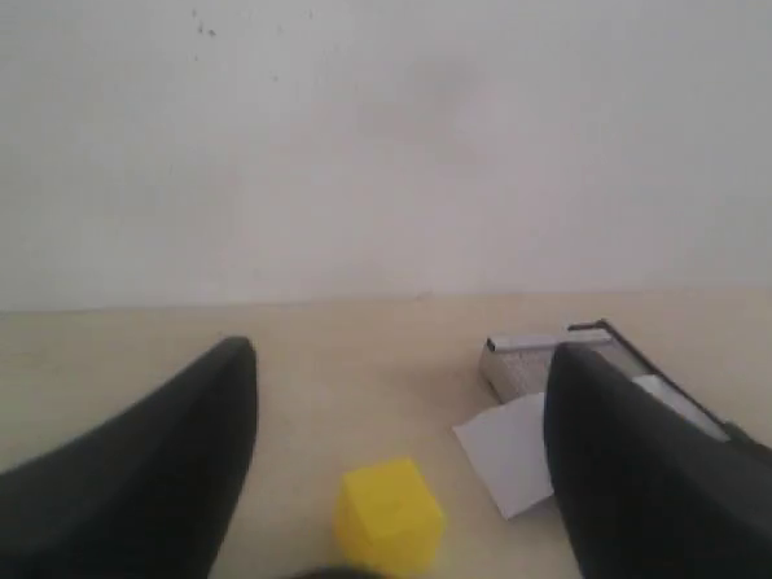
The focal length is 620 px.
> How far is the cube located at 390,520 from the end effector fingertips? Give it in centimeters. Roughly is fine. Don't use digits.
Thirty-eight centimetres
